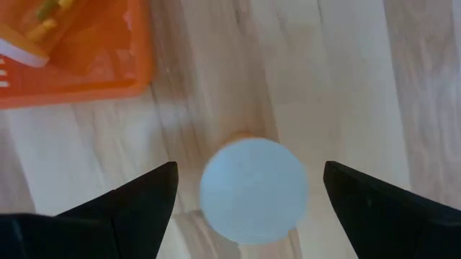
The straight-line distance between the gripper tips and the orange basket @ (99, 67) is 12.1 centimetres.
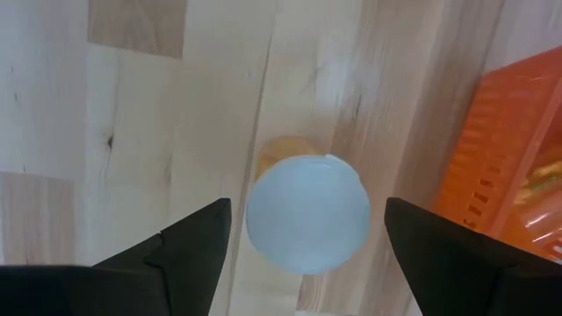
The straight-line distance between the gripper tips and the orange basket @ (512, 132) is 9.6 centimetres.
